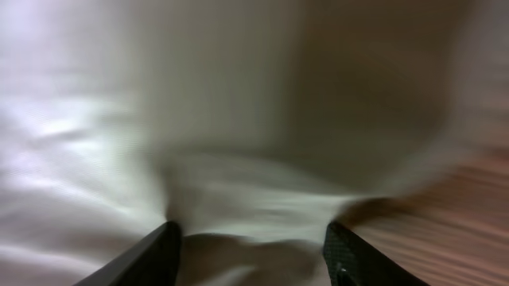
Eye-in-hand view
Straight-line distance, gripper fingertips to the cloth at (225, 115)?
~4.5 centimetres.

